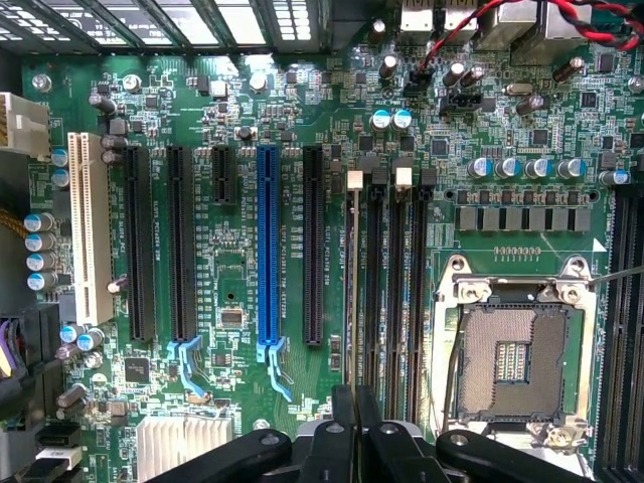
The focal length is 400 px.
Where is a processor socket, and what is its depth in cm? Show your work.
Position in the image: (512, 358)
Edge pixels: (511, 420), (517, 304)
Apparent size = √((517 − 511)² + (420 − 304)²) = 116 px
Physical size ≈ 5.8 cm
Depth = focal length × physical size / apparent size = 400 × 5.8 / 116 = 20.0 cm
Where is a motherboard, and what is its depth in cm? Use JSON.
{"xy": [230, 273], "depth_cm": 19.1}
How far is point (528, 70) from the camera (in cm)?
17.9
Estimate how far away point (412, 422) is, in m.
0.19
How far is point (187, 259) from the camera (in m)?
0.19
